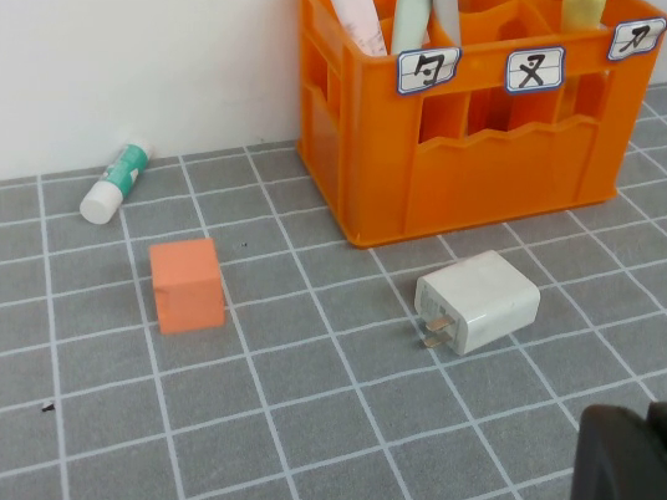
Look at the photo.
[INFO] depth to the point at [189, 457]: 35.9cm
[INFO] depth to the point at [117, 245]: 49.0cm
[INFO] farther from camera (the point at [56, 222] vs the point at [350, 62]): the point at [56, 222]
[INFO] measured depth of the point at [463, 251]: 49.3cm
